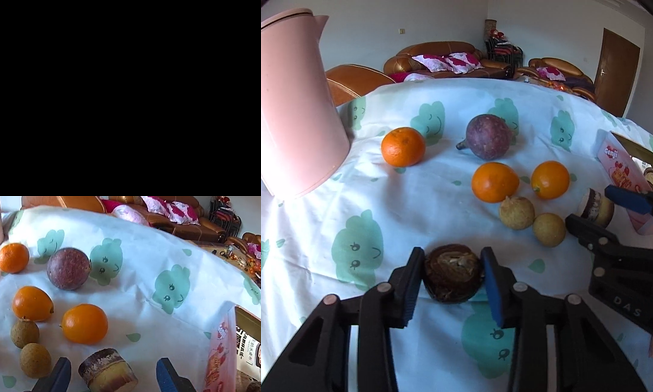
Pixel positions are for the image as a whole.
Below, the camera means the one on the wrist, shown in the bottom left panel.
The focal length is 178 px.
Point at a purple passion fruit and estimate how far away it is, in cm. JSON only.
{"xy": [68, 268], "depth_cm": 17.5}
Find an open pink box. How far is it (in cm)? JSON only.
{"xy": [221, 362], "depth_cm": 13.4}
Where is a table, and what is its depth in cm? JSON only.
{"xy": [139, 246], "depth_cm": 21.2}
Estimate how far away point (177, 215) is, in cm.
208.8
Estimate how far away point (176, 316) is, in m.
0.208
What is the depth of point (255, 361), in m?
0.170
